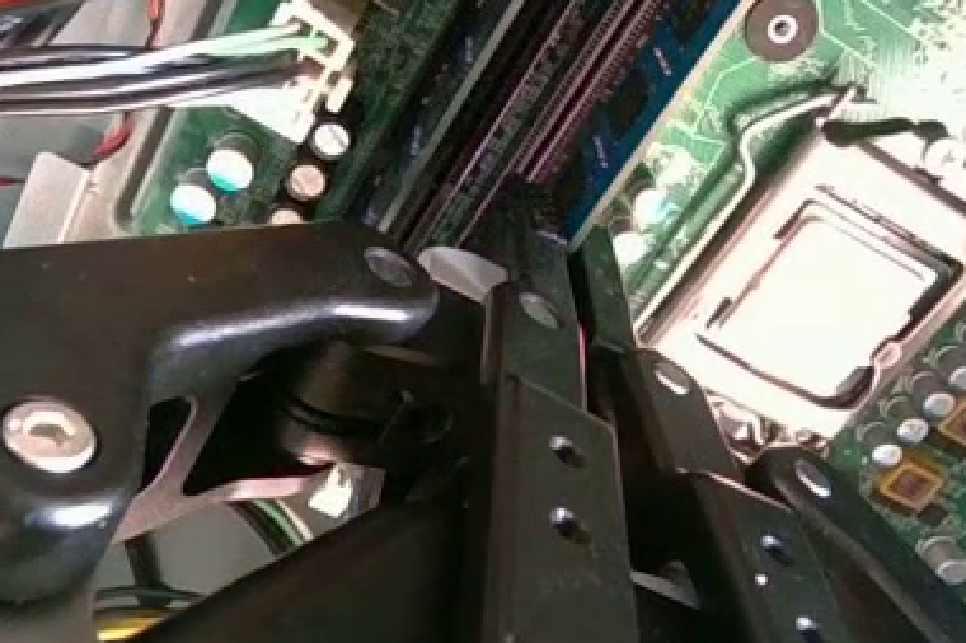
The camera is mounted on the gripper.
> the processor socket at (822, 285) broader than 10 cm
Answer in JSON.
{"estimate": false}
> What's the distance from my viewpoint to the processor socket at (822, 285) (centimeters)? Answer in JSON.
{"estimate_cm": 19}
